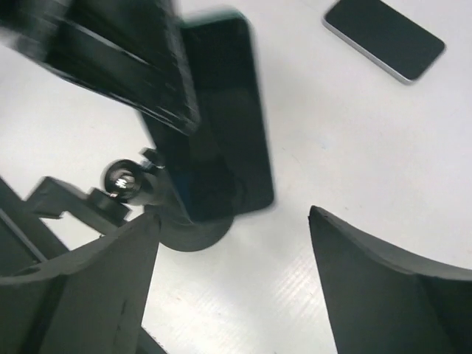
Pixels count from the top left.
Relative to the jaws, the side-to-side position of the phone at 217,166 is 12 mm left.
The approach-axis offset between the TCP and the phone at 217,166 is 46 mm.
